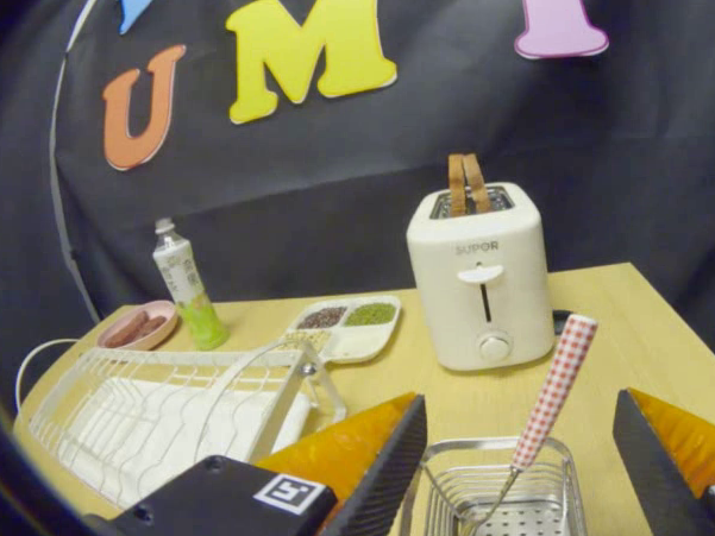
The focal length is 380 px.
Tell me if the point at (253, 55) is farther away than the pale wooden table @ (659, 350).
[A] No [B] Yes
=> B
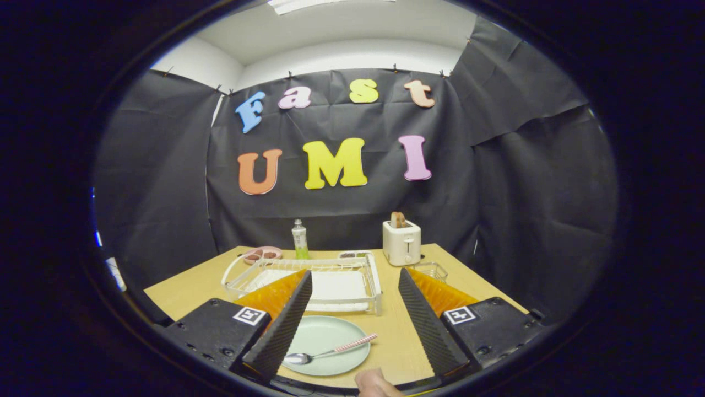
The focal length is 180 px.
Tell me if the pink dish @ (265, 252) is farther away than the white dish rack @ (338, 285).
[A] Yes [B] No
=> A
